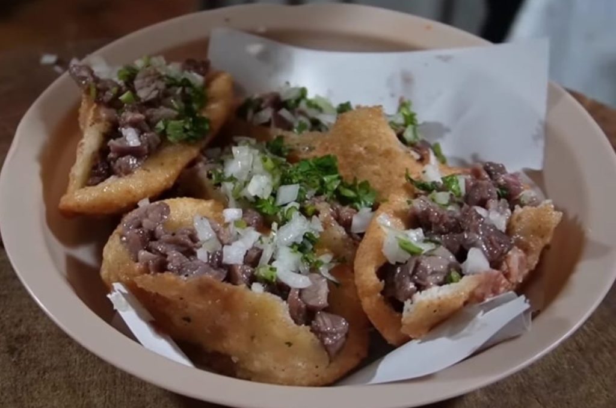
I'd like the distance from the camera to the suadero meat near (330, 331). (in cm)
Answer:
48.7 centimetres
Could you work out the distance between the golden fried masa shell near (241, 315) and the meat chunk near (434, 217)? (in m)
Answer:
0.088 metres
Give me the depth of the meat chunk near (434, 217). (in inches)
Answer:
20.0 inches
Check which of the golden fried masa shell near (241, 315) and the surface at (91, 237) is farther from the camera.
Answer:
The surface at (91, 237)
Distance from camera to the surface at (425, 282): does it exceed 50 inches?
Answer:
No
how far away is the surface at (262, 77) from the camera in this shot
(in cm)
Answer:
64.4 centimetres
